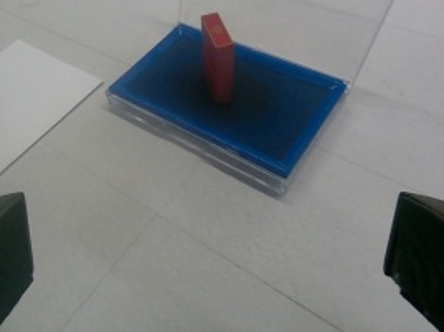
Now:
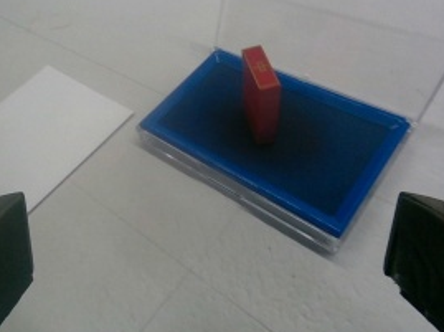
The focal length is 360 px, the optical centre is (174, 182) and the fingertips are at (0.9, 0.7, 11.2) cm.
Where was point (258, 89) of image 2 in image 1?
[215, 48]
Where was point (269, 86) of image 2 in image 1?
[225, 45]
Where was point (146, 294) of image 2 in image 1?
[116, 236]
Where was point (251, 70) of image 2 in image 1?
[209, 32]
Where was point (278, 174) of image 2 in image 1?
[234, 128]
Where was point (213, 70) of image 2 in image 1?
[176, 42]
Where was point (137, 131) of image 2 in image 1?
[107, 95]
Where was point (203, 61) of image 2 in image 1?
[167, 35]
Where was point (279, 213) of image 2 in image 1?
[236, 163]
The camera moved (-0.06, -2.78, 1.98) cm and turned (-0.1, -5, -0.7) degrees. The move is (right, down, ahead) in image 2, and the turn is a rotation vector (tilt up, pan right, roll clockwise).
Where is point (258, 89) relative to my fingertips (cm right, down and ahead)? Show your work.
Same point in image 1: (215, 48)
Lens distortion: small
Without the rotation = (215, 48) rotated by (0.1, 5, 0.7) degrees = (249, 46)
Shift in y = 46 - 89 = -43 px
Pixels from centre = 46 - 182 = -136 px
Depth = (focal length · move down - pixels from centre · move ahead) / shift = (360 · (-2.78) - (-136) · 1.98) / (-43) = (-1000.8 - (-269.28)) / (-43) = -731.52 / (-43) = 17.0 cm
Right of the camera = (x - centre x) · depth / focal length = (258 - 174) · 17.0 / 360 = 4.0 cm
Down from the camera = (y - centre y) · depth / focal length = (89 - 182) · 17.0 / 360 = -4.4 cm
Offset = (right, down, depth) - fingertips = (4.0, -4.4, 17.0) - (0.9, 0.7, 11.2) = (3.1, -5.1, 5.8) cm
If I closed now, would that point be between the fingertips? no
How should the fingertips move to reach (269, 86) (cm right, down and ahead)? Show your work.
Same point in image 1: (225, 45)
Lens distortion: small
Without the rotation = (225, 45) rotated by (0.1, 5, 0.7) degrees = (259, 43)
Shift in y = 43 - 86 = -43 px
Pixels from centre = 43 - 182 = -139 px
Depth = (focal length · move down - pixels from centre · move ahead) / shift = (360 · (-2.78) - (-139) · 1.98) / (-43) = (-1000.8 - (-275.22)) / (-43) = -725.58 / (-43) = 16.9 cm
Right of the camera = (x - centre x) · depth / focal length = (269 - 174) · 16.9 / 360 = 4.5 cm
Down from the camera = (y - centre y) · depth / focal length = (86 - 182) · 16.9 / 360 = -4.5 cm
Offset = (right, down, depth) - fingertips = (4.5, -4.5, 16.9) - (0.9, 0.7, 11.2) = (3.6, -5.2, 5.7) cm
If I closed now, would that point be between the fingertips? no
